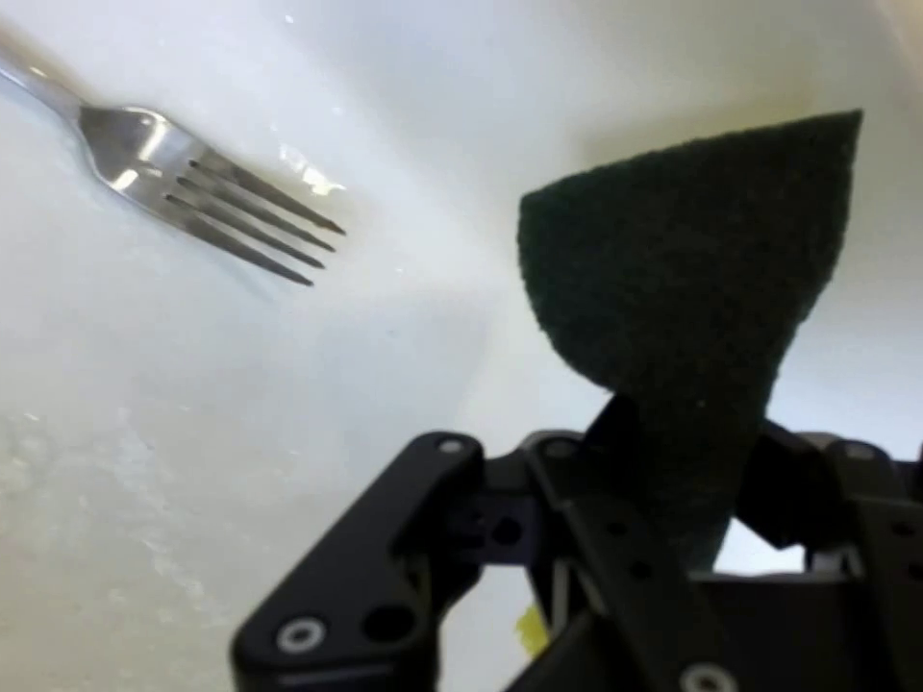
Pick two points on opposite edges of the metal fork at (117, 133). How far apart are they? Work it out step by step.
Physical size ≈ 2.3 cm
Opposite edges: (93, 171), (134, 107)
Size in pixels = √((134 − 93)² + (171 − 107)²) = 76 px
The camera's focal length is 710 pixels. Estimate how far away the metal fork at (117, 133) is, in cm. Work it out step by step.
Distance = focal length × physical size / size in pixels = 710 × 2.3 / 76 = 21.5 cm
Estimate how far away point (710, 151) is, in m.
0.12
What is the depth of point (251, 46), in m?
0.22
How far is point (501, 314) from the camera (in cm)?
26.6
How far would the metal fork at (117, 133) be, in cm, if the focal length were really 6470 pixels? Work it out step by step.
Distance = focal length × physical size / size in pixels = 6470 × 2.3 / 76 = 195.8 cm
